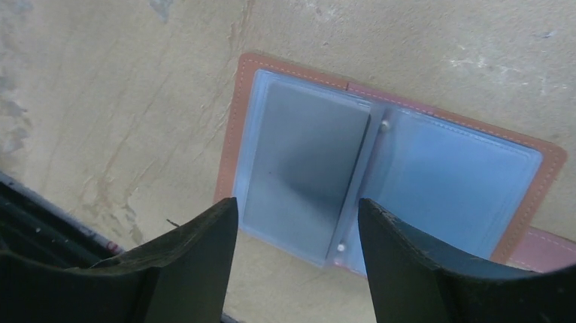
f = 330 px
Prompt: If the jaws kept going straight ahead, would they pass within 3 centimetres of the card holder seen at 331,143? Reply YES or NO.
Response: YES

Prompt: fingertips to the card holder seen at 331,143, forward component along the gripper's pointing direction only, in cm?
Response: 3.6 centimetres

